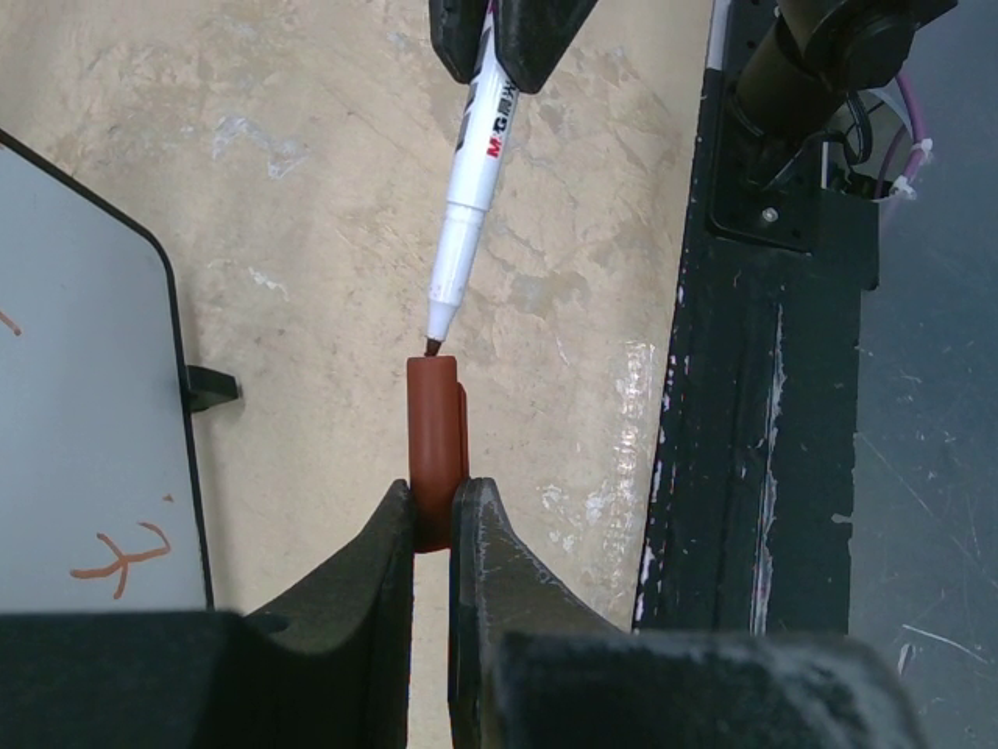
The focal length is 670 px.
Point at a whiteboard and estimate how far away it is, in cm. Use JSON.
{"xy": [8, 484], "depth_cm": 21.3}
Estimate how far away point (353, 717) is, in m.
0.05
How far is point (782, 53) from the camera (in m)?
0.38
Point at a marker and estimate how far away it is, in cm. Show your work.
Pixel: (490, 108)
Edge pixels: (435, 353), (499, 64)
Size in the image = √((499 − 435)² + (353 − 64)²) = 296 px
Real size ≈ 6.0 cm
Depth = focal length × real size / size in the image = 670 × 6.0 / 296 = 13.6 cm
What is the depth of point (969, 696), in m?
0.34
